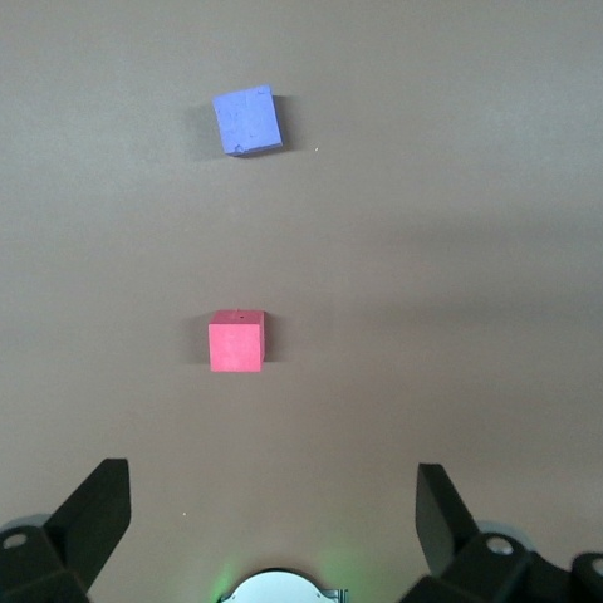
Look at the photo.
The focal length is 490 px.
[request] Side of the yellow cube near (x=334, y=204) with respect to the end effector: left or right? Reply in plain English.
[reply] I can't spot any yellow cube.
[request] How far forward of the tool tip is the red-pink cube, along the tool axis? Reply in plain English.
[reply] Around 40.6 cm to go.
